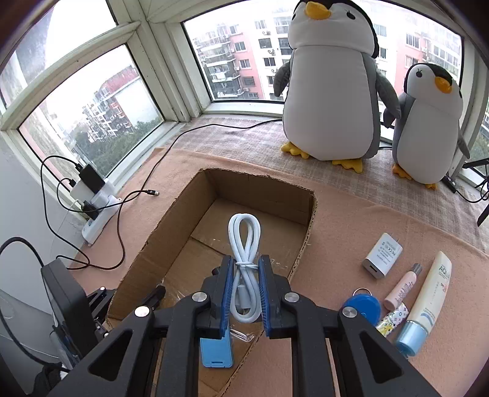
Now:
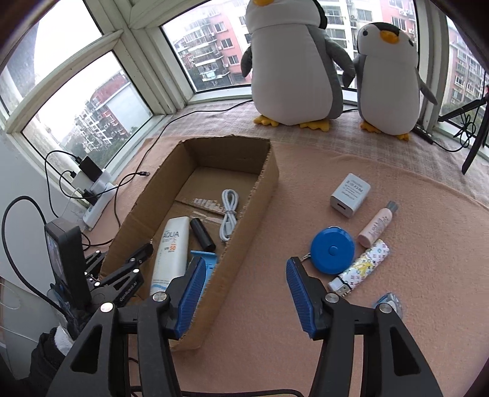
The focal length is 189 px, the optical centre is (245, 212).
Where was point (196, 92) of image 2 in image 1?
[213, 100]
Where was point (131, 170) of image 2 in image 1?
[137, 184]
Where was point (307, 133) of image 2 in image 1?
[339, 173]
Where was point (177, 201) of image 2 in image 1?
[193, 238]
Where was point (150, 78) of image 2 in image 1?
[165, 80]
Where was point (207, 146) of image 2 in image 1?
[233, 180]
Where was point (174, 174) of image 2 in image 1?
[191, 207]
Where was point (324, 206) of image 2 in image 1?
[355, 265]
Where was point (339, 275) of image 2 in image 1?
hidden
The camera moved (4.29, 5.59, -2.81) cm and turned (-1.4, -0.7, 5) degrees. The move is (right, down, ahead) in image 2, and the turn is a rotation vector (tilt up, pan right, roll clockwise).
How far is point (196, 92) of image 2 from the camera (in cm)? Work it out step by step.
Same point in image 1: (213, 100)
Lens distortion: too large to triangulate
Estimated depth ≈ 52.1 cm
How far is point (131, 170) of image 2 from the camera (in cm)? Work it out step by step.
Same point in image 1: (137, 184)
Lens distortion: too large to triangulate
Estimated depth ≈ 42.7 cm
